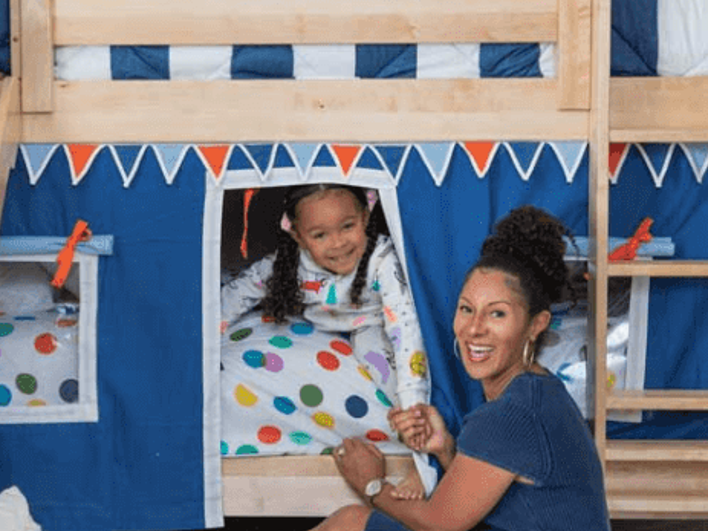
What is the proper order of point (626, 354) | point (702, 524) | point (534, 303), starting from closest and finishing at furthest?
point (534, 303)
point (626, 354)
point (702, 524)

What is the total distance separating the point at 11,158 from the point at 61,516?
716mm

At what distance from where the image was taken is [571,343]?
331cm

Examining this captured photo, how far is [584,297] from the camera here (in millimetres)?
3376

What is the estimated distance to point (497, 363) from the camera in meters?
2.74

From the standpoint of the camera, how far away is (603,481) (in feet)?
9.21

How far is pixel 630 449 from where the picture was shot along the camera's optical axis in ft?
10.2

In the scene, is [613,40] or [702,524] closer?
[613,40]

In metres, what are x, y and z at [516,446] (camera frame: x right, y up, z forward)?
(0.26, -0.30, 2.61)

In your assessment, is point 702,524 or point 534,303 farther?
point 702,524

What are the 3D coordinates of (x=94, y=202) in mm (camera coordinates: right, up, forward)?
(-517, 125, 3080)

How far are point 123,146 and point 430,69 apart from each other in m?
0.62

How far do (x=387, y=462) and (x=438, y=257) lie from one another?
1.37 ft

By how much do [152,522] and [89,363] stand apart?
0.34 m

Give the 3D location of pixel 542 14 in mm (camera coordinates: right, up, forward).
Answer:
(361, 486, 3090)

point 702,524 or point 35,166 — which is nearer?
point 35,166

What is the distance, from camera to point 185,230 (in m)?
3.09

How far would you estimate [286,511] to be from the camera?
3093mm

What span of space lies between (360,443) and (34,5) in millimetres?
1066

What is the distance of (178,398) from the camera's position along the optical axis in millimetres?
3087

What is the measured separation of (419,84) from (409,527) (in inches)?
34.7

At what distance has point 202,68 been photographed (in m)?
3.06

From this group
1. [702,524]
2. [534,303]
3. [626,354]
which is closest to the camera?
[534,303]
